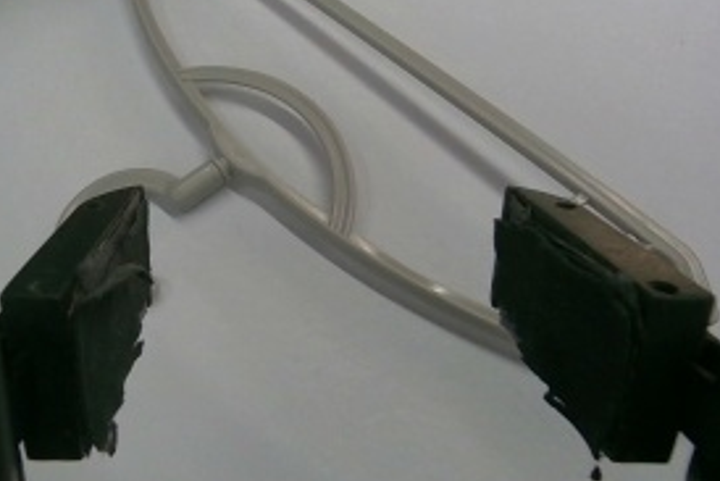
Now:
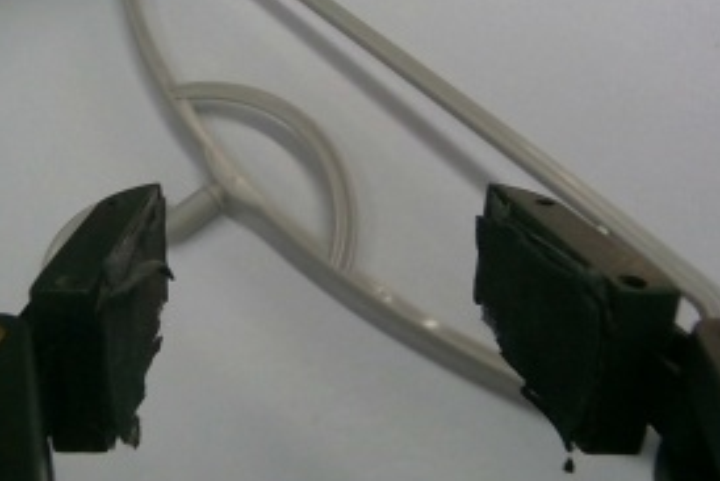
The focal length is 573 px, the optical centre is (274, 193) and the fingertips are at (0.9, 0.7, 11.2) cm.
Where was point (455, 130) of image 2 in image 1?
[450, 115]
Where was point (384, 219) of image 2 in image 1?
[384, 194]
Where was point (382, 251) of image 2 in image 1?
[383, 223]
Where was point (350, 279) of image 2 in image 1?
[353, 249]
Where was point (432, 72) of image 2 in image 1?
[426, 62]
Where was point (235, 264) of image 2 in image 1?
[238, 232]
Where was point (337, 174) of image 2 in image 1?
[338, 152]
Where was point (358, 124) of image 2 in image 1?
[356, 108]
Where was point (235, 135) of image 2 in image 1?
[238, 116]
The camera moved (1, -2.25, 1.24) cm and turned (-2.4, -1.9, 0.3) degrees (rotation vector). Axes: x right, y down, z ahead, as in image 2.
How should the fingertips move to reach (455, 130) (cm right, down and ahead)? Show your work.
In image 1: (450, 115)
Lens distortion: small
Without the rotation = (450, 115) rotated by (2.4, 1.9, -0.3) degrees = (472, 88)
Parallax in y = 88 - 130 = -42 px
Pixels from centre = 88 - 193 = -105 px
Depth = (focal length · move down - pixels from centre · move ahead) / parallax = (573 · (-2.25) - (-105) · 1.24) / (-42) = (-1289.25 - (-130.2)) / (-42) = -1159.05 / (-42) = 27.6 cm
Right of the camera = (x - centre x) · depth / focal length = (455 - 274) · 27.6 / 573 = 8.7 cm
Down from the camera = (y - centre y) · depth / focal length = (130 - 193) · 27.6 / 573 = -3.0 cm
From the fingertips = (right, down, depth) - fingertips = (8.7, -3.0, 27.6) - (0.9, 0.7, 11.2) = (7.8, -3.7, 16.4) cm
If I closed now, would that point be between the fingertips? no
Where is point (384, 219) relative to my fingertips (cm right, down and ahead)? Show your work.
In image 1: (384, 194)
Lens distortion: small
Without the rotation = (384, 194) rotated by (2.4, 1.9, -0.3) degrees = (404, 169)
Parallax in y = 169 - 219 = -50 px
Pixels from centre = 169 - 193 = -24 px
Depth = (focal length · move down - pixels from centre · move ahead) / parallax = (573 · (-2.25) - (-24) · 1.24) / (-50) = (-1289.25 - (-29.76)) / (-50) = -1259.49 / (-50) = 25.2 cm
Right of the camera = (x - centre x) · depth / focal length = (384 - 274) · 25.2 / 573 = 4.8 cm
Down from the camera = (y - centre y) · depth / focal length = (219 - 193) · 25.2 / 573 = 1.1 cm
From the fingertips = (right, down, depth) - fingertips = (4.8, 1.1, 25.2) - (0.9, 0.7, 11.2) = (3.9, 0.4, 14.0) cm
If I closed now, would that point be between the fingertips? no
